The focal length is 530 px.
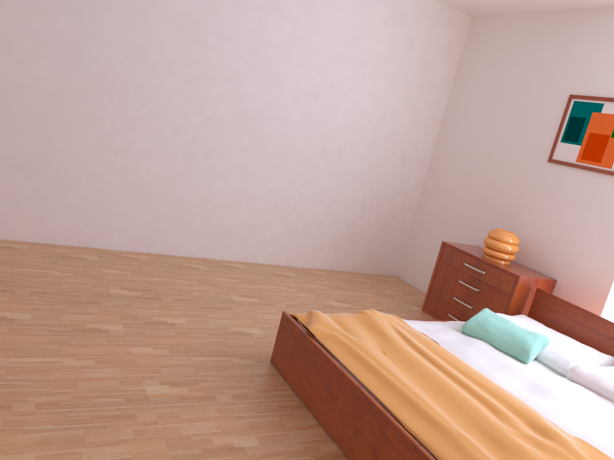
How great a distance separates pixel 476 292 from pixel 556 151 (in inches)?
48.4

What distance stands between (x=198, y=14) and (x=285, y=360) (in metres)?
2.60

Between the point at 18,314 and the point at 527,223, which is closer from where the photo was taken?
the point at 18,314

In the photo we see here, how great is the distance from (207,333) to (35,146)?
72.3 inches

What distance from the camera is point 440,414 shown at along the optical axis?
6.73 ft

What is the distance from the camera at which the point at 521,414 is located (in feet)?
7.22

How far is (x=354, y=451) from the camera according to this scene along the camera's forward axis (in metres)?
2.16

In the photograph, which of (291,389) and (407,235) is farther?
(407,235)

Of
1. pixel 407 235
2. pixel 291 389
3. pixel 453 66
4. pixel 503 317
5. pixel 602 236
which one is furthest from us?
pixel 407 235

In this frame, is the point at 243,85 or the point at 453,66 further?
the point at 453,66

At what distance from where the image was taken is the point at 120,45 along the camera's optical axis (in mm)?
3692

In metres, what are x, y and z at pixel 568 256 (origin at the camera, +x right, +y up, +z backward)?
(1.90, -0.19, -3.85)

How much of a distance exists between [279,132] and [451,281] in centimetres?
185

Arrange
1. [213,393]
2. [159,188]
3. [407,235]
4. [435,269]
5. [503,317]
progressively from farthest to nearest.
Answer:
1. [407,235]
2. [435,269]
3. [159,188]
4. [503,317]
5. [213,393]

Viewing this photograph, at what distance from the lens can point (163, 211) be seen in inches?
164

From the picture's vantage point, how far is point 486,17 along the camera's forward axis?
15.8 feet

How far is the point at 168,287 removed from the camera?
11.8 feet

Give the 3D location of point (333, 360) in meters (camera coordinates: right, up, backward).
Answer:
(0.12, -0.59, -2.39)

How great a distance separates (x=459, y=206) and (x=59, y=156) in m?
3.32

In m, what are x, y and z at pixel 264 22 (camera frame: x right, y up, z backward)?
(-0.33, 1.60, -4.10)

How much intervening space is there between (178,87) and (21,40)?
41.0 inches

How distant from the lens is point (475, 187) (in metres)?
4.69

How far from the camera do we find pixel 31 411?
2.00 meters
